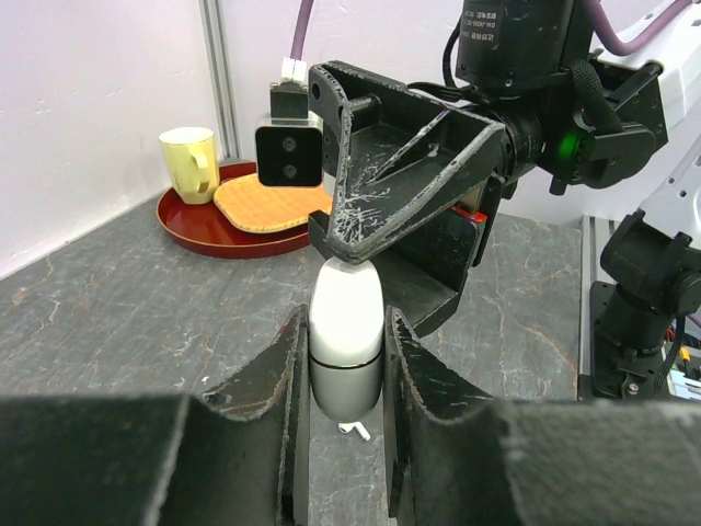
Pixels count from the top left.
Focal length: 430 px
Report the depth value at the surface at (551, 306). [centimeters] Digits only. 54.1
what depth is the surface at (349, 135) at
[centimeters] Digits only. 17.0
Which object lies further away from the lens, the surface at (37, 316) or the surface at (440, 24)? surface at (440, 24)
Work out how far the surface at (242, 81) is from the camera's viewpoint. [centimeters] Digits only. 86.5
What is the true 3D distance from the surface at (423, 217) to the surface at (311, 251) (centimeters)? Digits only. 49.3
